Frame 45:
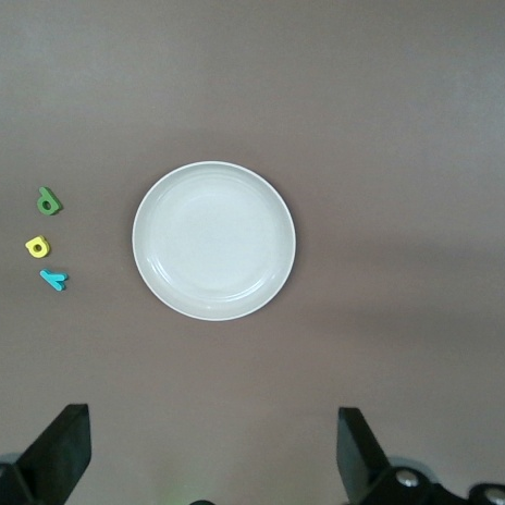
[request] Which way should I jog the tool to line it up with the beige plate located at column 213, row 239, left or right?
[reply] left
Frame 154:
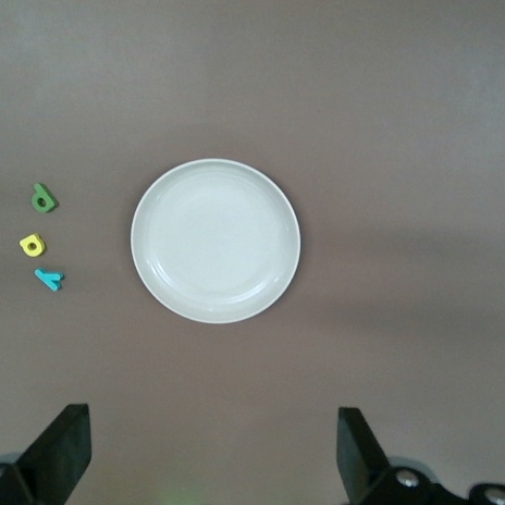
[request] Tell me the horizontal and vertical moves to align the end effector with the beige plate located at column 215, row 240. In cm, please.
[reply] left by 2.2, then up by 4.5
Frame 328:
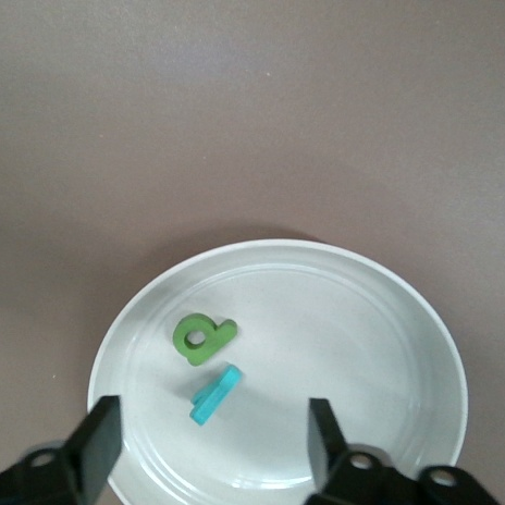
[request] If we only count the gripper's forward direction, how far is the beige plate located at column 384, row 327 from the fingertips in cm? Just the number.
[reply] 6.0
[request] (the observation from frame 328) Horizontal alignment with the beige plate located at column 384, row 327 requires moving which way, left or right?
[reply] right
